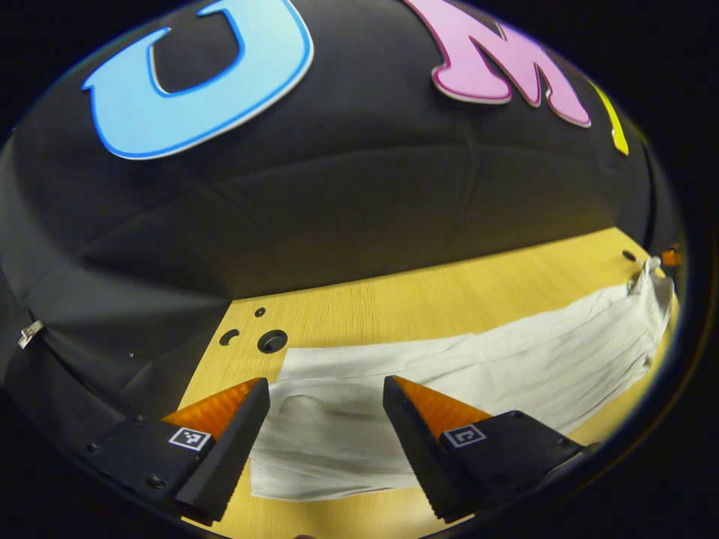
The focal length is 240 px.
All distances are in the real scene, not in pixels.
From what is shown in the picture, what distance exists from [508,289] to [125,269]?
2.407ft

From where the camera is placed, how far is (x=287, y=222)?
31.3cm

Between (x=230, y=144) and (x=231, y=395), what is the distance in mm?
273

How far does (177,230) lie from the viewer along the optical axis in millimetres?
281

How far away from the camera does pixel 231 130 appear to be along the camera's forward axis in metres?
0.192

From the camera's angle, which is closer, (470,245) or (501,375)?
(501,375)

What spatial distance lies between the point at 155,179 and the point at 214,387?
35.9cm

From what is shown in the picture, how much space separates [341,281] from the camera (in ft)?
1.450

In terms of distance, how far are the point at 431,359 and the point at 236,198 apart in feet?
1.122

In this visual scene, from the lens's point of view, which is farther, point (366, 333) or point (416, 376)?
point (366, 333)

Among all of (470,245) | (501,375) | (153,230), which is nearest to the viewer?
(501,375)

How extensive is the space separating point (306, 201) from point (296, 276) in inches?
6.88

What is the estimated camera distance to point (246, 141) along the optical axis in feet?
0.685

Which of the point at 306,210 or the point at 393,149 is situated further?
the point at 306,210

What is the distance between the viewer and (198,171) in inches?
8.67

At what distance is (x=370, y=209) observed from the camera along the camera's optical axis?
31.6 cm

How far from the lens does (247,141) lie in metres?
0.209

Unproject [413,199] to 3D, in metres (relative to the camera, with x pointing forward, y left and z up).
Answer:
(0.308, -0.075, 0.107)

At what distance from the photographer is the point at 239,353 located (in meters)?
0.342

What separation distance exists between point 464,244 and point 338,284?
9.90 inches

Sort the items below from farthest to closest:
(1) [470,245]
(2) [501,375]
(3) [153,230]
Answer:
(1) [470,245], (3) [153,230], (2) [501,375]

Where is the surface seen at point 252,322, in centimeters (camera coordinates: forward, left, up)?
(40.8, 19.8, -11.3)

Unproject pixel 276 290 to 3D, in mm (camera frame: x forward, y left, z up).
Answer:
(444, 160, -47)
